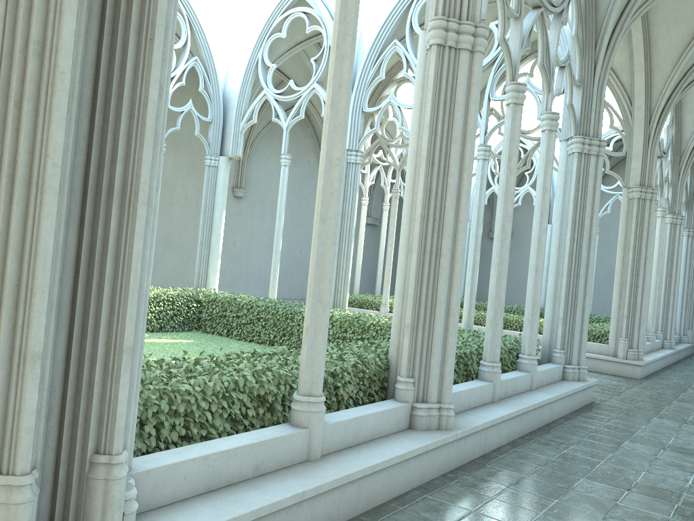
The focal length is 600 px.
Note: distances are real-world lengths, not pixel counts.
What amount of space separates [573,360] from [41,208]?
8430 mm

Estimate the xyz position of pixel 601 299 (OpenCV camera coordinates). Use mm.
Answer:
(10746, 1646, 25379)

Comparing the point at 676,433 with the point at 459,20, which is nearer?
the point at 459,20

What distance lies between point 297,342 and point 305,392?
6883mm

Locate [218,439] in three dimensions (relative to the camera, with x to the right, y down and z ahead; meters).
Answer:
(-0.81, 1.12, 3.78)

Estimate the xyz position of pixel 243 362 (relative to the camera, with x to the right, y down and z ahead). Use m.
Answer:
(-0.82, 0.80, 4.74)

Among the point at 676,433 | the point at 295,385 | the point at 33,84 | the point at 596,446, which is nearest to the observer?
the point at 33,84

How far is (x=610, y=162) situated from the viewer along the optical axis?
24478 mm

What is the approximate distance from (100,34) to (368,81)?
9585 millimetres

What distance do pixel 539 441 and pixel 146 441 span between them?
15.4 feet

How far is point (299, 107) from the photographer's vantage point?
1290 centimetres

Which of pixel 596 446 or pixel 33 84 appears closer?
pixel 33 84

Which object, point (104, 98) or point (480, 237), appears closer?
point (104, 98)

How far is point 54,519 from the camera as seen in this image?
2.67 metres

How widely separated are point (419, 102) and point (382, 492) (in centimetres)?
349

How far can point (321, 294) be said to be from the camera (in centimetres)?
428

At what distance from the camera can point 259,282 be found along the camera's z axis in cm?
2176

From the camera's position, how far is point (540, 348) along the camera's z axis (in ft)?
45.2

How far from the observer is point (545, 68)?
7.90 meters

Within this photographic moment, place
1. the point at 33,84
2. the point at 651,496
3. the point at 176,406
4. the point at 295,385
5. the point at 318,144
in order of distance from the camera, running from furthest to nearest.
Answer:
the point at 318,144 → the point at 651,496 → the point at 295,385 → the point at 176,406 → the point at 33,84

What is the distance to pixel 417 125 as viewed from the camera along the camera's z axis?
18.8ft

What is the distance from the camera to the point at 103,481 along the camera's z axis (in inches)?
105

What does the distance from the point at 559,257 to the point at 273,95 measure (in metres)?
7.26
